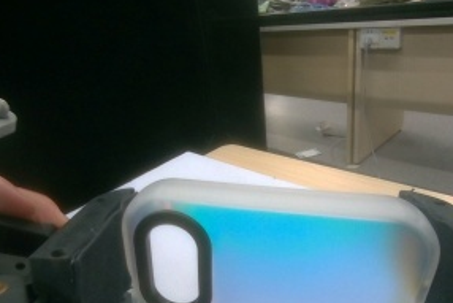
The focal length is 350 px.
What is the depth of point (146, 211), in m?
0.076
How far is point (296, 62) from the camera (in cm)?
176.2
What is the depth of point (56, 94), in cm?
100.7
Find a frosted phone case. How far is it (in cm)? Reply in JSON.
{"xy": [281, 291], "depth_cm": 8.0}
